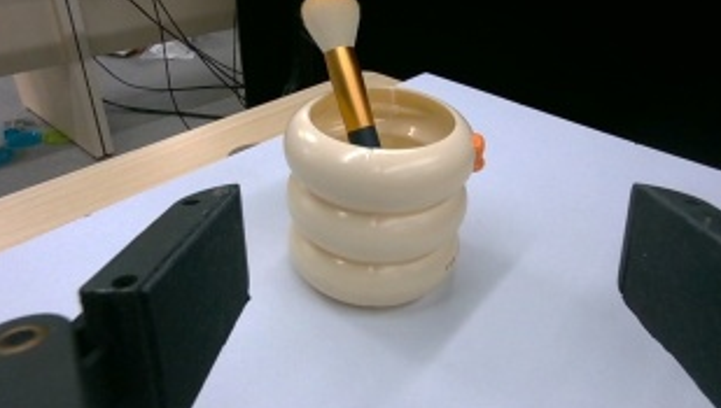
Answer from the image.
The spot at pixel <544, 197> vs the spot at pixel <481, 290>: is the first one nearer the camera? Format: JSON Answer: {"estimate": false}
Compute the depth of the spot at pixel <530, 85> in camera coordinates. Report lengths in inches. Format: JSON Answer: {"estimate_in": 38.2}
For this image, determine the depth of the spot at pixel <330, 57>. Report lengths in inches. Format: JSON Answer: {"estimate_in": 11.1}
